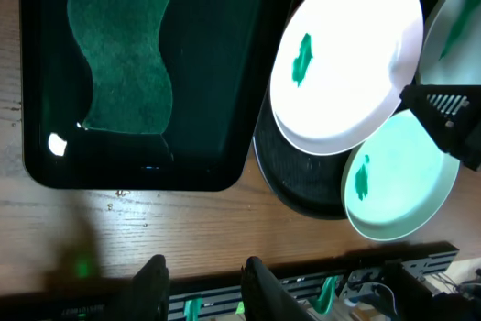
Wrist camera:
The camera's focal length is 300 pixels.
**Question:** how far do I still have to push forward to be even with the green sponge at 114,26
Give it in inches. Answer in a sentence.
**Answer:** The fingertips would come level with the green sponge at 114,26 after a forward move of 6 inches.

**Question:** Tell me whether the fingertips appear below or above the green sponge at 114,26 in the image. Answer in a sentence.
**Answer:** The fingertips appear below the green sponge at 114,26 in the image.

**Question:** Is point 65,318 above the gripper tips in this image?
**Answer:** No.

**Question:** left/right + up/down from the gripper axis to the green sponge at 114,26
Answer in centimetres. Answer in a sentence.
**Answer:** To center the green sponge at 114,26 on the tool axis, the gripper moves 6 centimetres left and 7 centimetres up.

